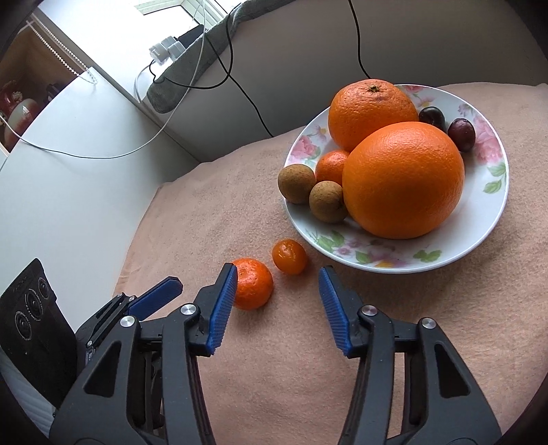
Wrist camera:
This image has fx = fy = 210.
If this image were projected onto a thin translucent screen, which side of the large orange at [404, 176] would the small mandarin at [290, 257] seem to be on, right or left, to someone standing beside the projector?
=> Left.
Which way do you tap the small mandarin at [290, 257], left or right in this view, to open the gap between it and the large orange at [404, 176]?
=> Left.
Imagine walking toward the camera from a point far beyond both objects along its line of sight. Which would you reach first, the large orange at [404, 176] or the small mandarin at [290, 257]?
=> The small mandarin.
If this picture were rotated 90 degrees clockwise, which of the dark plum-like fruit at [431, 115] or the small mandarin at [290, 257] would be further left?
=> The small mandarin.
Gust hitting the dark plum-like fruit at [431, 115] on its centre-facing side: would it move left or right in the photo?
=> Right.
